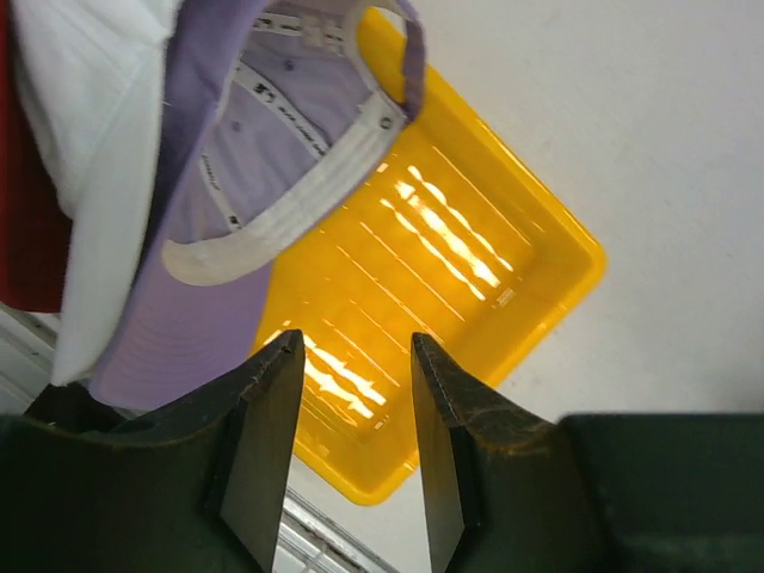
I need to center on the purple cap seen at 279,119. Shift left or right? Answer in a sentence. To grasp the purple cap seen at 279,119, the jaws have to slide left.
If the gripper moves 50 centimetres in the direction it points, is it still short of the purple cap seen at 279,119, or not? No
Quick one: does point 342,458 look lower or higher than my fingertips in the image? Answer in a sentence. In the image, point 342,458 appears lower than the fingertips.
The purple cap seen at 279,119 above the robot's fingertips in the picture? Yes.
